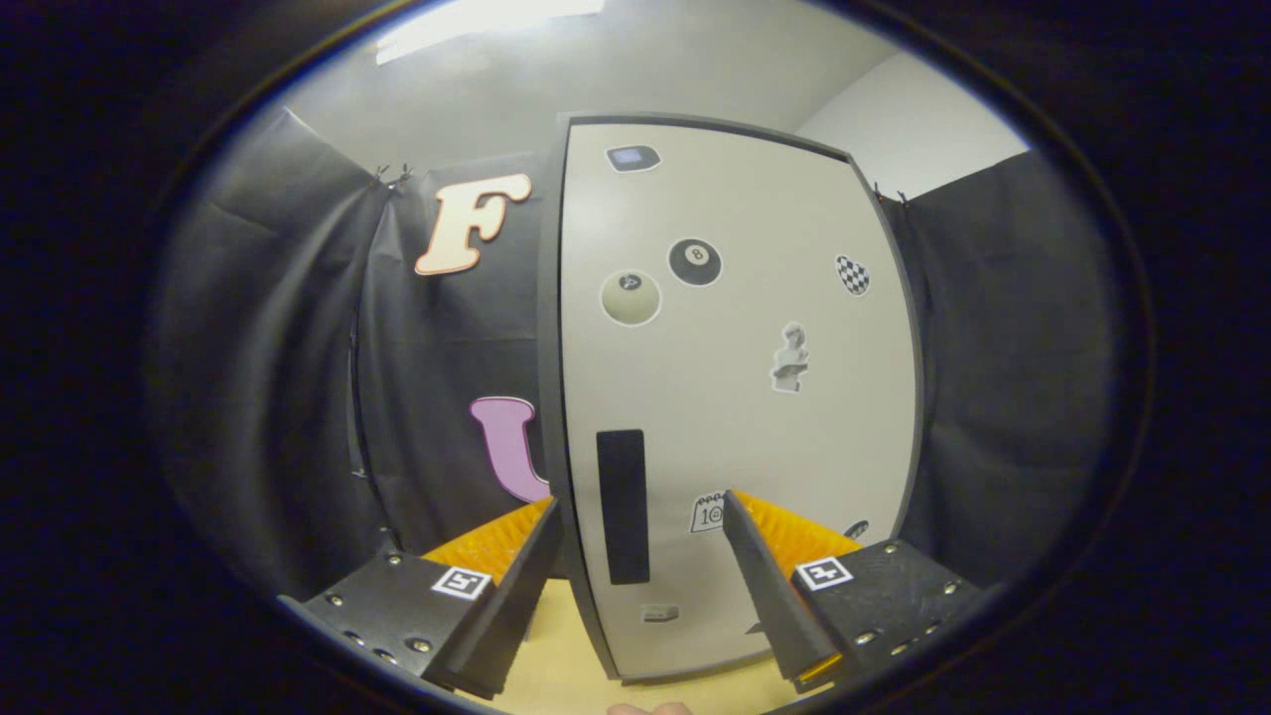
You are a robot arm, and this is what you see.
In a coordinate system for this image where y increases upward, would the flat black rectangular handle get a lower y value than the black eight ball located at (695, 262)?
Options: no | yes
yes
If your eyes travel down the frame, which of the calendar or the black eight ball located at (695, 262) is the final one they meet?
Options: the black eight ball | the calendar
the calendar
